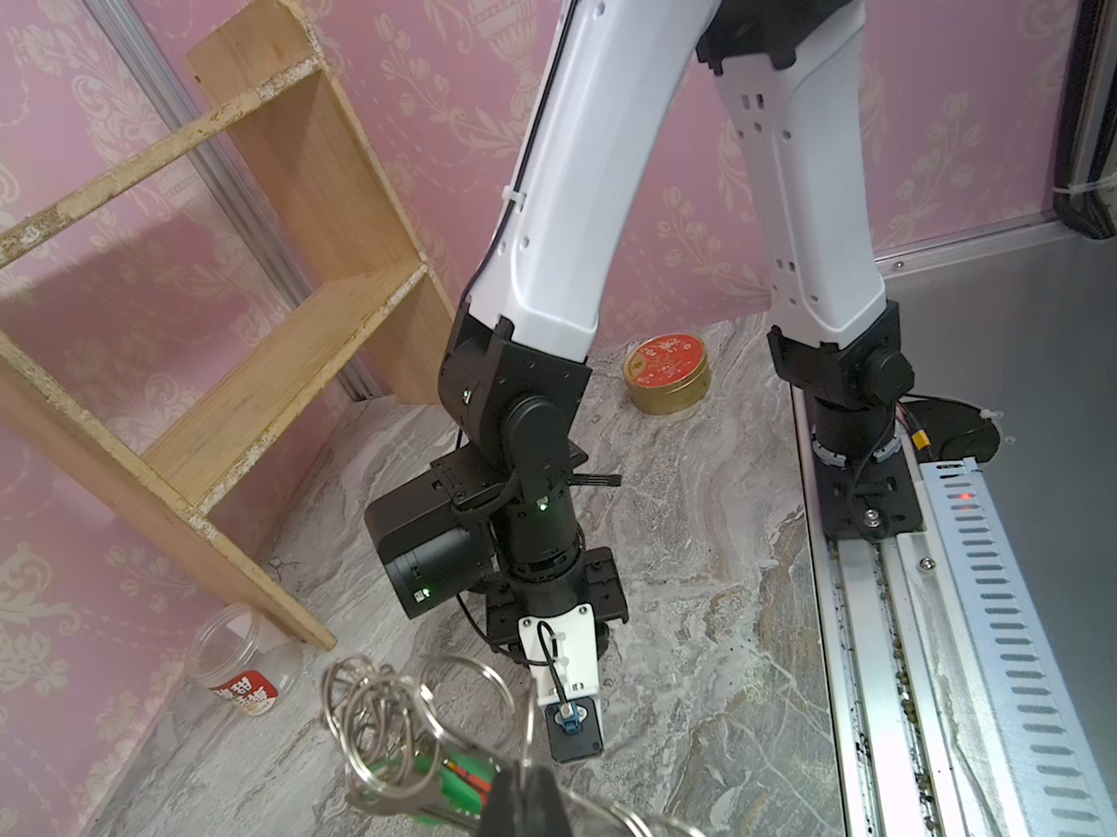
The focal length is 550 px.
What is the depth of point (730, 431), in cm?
59.3
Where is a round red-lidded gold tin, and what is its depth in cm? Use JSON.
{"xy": [666, 366], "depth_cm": 65.9}
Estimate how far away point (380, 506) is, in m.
0.330
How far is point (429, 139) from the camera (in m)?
0.725
